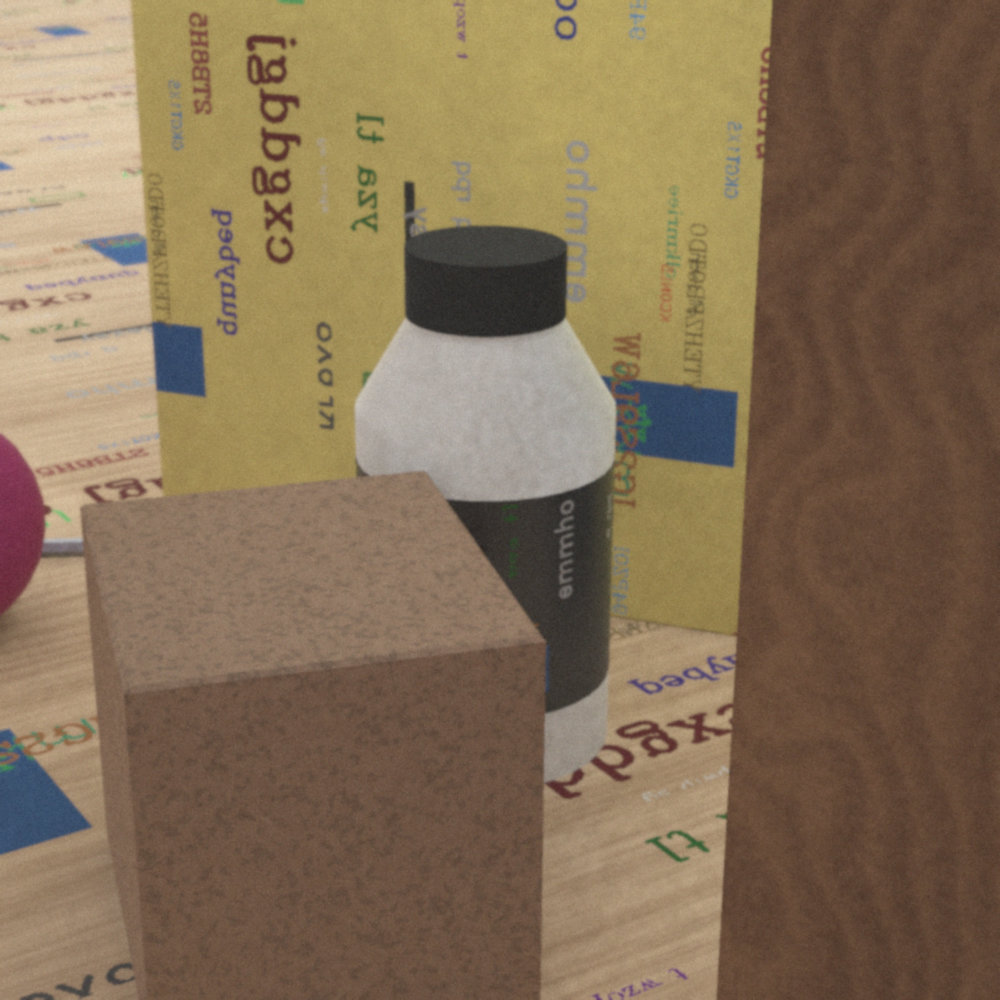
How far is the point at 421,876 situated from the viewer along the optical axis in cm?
29.0

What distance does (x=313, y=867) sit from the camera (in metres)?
0.28

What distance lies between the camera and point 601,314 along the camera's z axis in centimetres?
41.4

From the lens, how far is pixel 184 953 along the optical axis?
28.3cm

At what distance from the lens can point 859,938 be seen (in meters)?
0.21

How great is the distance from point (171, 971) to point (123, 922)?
0.152ft

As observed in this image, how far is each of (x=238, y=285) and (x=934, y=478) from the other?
0.905 ft

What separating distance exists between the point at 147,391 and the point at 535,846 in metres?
0.33

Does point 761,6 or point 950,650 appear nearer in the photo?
point 950,650

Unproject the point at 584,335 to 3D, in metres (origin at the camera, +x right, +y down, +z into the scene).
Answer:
(0.018, -0.036, 0.417)

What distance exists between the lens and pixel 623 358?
1.365ft

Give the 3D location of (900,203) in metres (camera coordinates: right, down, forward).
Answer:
(0.038, -0.028, 0.185)

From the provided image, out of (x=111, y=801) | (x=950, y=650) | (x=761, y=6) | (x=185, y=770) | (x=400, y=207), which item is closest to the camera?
(x=950, y=650)

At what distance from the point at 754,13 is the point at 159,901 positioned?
20.9 cm

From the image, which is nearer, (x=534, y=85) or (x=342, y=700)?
(x=342, y=700)

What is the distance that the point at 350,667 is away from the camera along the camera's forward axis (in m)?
0.27

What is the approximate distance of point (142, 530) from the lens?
0.32 meters

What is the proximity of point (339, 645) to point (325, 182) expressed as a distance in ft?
0.57

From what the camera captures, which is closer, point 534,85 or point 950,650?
point 950,650

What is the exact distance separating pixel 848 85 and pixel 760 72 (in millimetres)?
207

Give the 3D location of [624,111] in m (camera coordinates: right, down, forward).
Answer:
(0.026, -0.080, 0.397)

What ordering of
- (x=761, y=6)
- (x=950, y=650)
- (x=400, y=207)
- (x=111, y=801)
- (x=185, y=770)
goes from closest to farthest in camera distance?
(x=950, y=650) < (x=185, y=770) < (x=111, y=801) < (x=761, y=6) < (x=400, y=207)

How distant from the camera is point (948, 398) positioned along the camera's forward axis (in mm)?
189
